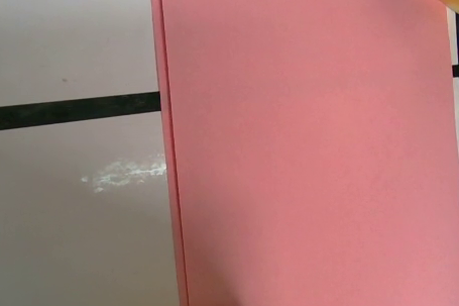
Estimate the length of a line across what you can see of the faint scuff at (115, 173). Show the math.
True span ≈ 1.7 cm
Edge pixels: (83, 181), (166, 163)
Apparent span = √((166 − 83)² + (181 − 163)²) = 85 px
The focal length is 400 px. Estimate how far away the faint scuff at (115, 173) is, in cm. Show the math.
Depth = focal length × true span ÷ apparent span = 400 × 1.7 ÷ 85 = 8.0 cm
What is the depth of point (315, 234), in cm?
10.6
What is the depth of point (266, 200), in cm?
9.7
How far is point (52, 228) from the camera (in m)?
0.075
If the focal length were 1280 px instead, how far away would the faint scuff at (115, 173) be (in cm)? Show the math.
Depth = focal length × true span ÷ apparent span = 1280 × 1.7 ÷ 85 = 25.6 cm
